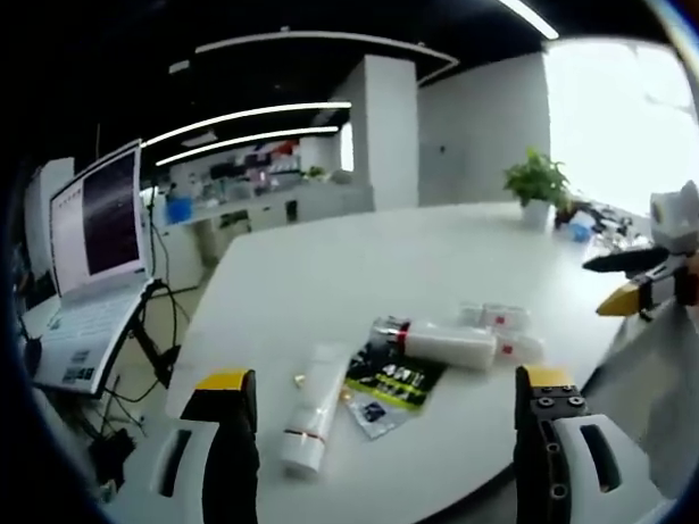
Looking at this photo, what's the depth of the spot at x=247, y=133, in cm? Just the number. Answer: 453.5
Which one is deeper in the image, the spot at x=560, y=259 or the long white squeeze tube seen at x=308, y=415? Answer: spot at x=560, y=259
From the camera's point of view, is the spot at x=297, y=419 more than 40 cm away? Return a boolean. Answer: False
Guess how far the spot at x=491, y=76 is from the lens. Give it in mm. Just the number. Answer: 1860
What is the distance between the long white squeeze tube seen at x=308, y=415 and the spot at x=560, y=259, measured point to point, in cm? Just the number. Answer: 75.9
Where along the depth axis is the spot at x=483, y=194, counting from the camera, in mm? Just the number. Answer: 2589
